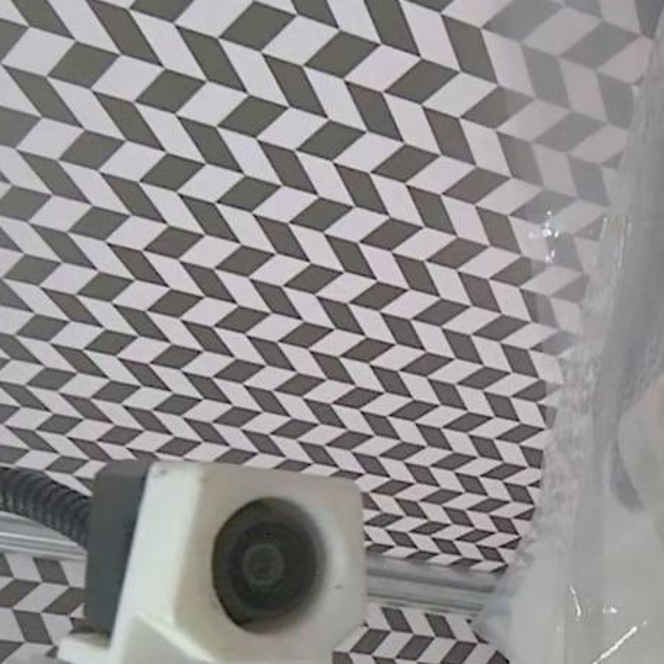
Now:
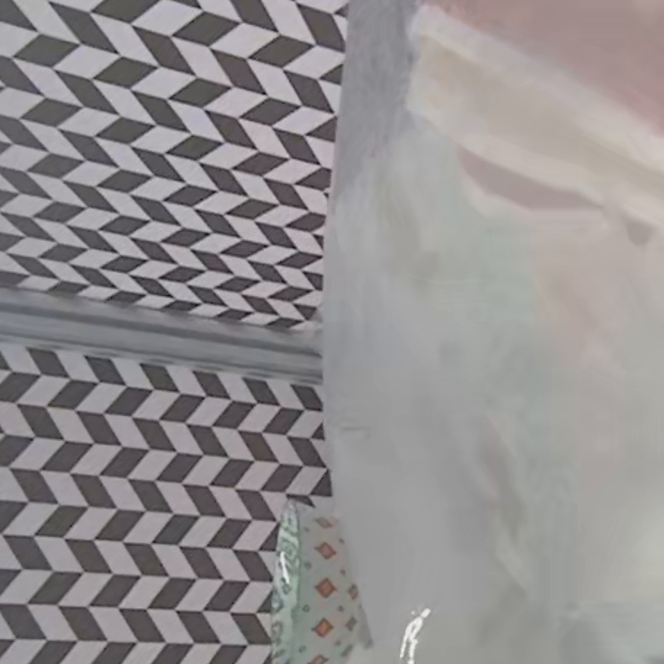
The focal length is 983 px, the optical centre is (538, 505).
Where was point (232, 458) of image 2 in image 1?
out of view
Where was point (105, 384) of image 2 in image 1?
hidden
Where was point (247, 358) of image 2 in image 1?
[431, 595]
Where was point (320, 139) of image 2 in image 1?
[522, 399]
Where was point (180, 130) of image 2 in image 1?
[397, 381]
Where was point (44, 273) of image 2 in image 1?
hidden
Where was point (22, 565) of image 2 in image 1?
out of view
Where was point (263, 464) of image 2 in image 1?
out of view
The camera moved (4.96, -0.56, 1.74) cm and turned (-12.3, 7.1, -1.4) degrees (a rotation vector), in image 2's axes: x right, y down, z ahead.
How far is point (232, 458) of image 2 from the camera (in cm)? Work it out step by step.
Match in image 1: out of view, so can't triangulate
Depth ≈ 86.9 cm
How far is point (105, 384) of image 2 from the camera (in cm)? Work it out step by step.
Match in image 1: hidden, so can't triangulate
Depth ≈ 81.9 cm
